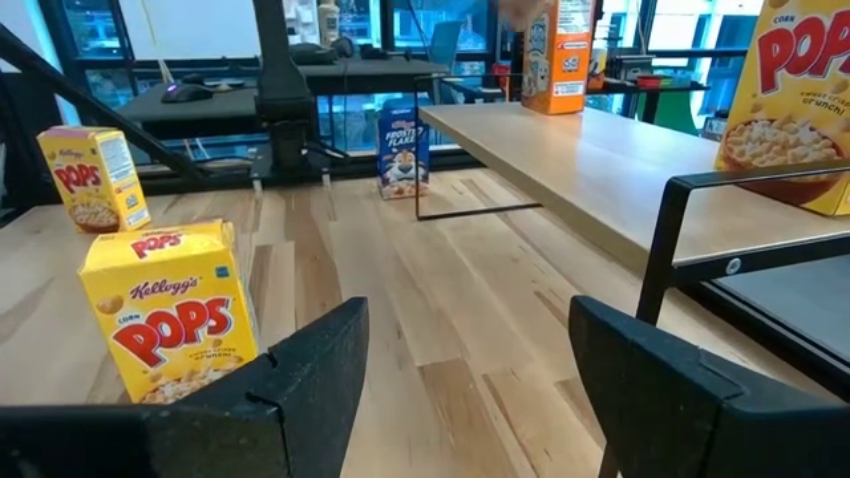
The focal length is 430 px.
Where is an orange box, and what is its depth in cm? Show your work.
Position in the image: (559, 37)
Edge pixels: (525, 54), (589, 58)
Size in the image = √((589 - 525)² + (58 - 54)²) = 64 px
Real size ≈ 6.9 cm
Distance = focal length × real size / size in the image = 430 × 6.9 / 64 = 46.4 cm
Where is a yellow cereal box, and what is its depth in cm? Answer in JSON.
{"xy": [169, 300], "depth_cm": 23.8}
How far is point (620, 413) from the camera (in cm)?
8.2
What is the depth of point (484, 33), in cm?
339.8
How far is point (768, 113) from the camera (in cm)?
23.0
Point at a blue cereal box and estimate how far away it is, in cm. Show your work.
Position in the image: (400, 165)
Edge pixels: (403, 109), (403, 197)
Size in the image = 197 - 109 = 88 px
Real size ≈ 12.8 cm
Distance = focal length × real size / size in the image = 430 × 12.8 / 88 = 62.5 cm
